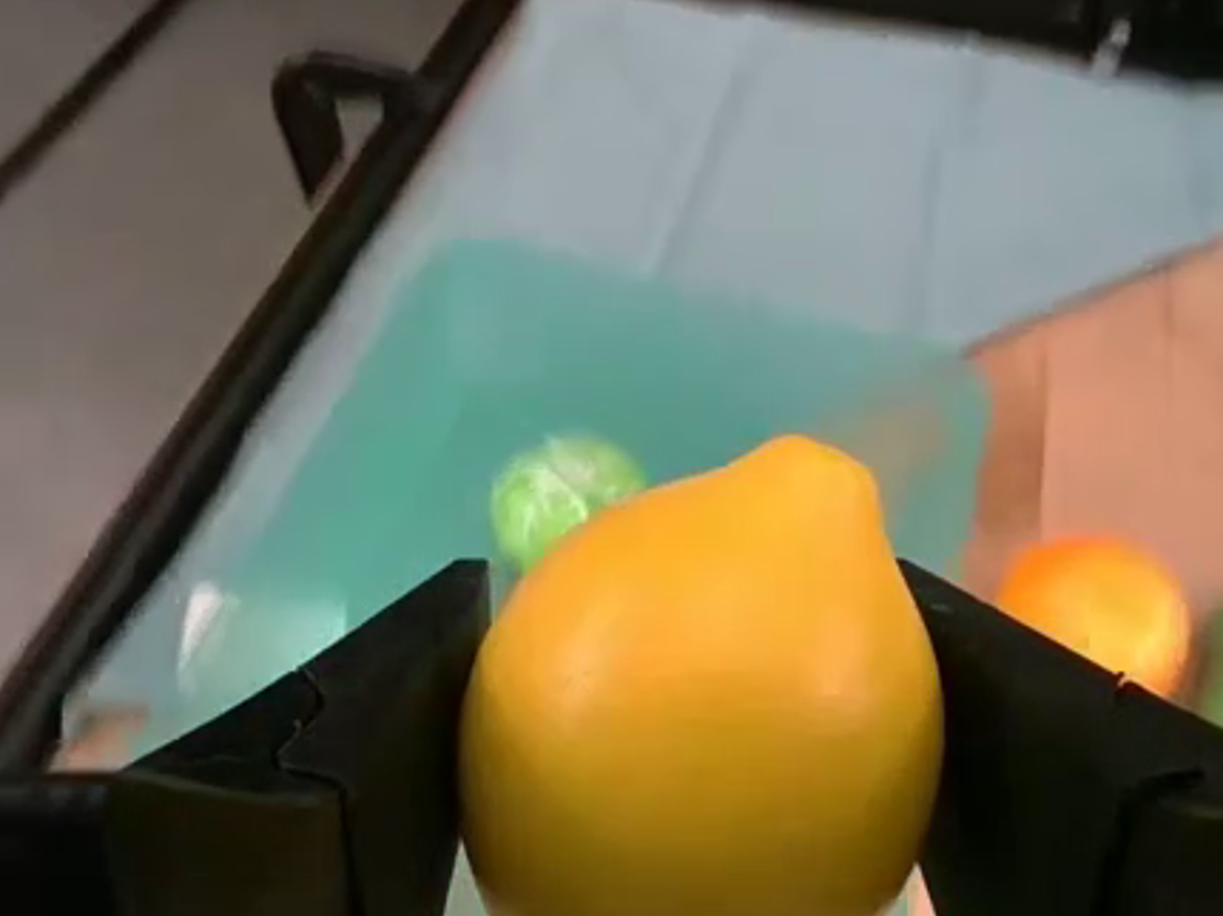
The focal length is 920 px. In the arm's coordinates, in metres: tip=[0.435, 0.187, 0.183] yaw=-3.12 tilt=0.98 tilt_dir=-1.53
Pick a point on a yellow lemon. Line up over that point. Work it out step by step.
Yellow lemon: pixel (706, 689)
Spot straight below the gripper: (682, 602)
Offset right in the picture ≈ -0.002 m
Offset up in the picture ≈ -0.025 m
Picture right, in the arm's axes = (cos(yaw), sin(yaw)) = (cos(-3.12), sin(-3.12)) = (-1.000, -0.022)
Picture up, in the arm's axes = (-sin(yaw), cos(yaw)) = (0.022, -1.000)
Move = offset right * picture right + offset up * picture up = -0.002 * (-1.000, -0.022) + (-0.025) * (0.022, -1.000) = (0.001, 0.025) m
Target = tip + move = (0.435, 0.187) + (0.001, 0.025) = (0.436, 0.212) m
Distance to move = sqrt(0.001^2 + 0.025^2) = 0.025 m
Lined up to begin with (within 0.02 m)? 0.025 >= 0.02, so no
